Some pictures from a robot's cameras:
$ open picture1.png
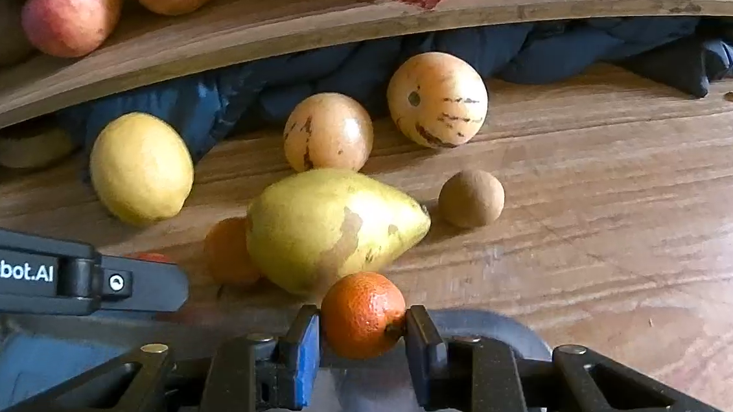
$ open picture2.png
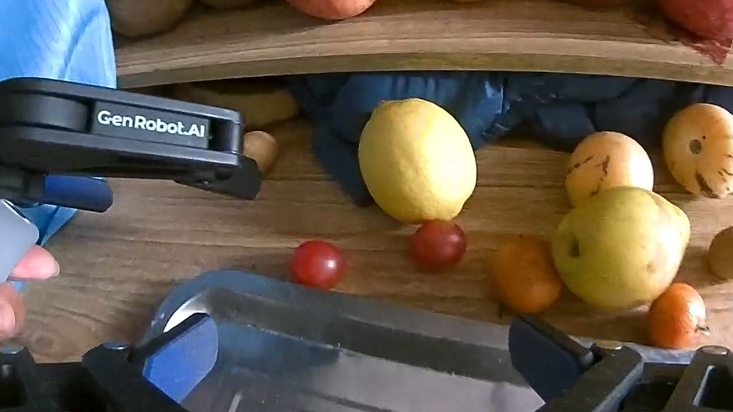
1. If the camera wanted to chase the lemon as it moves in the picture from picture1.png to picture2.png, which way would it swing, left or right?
right
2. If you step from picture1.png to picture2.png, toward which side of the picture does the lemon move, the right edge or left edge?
right edge
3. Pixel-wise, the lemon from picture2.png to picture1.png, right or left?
left
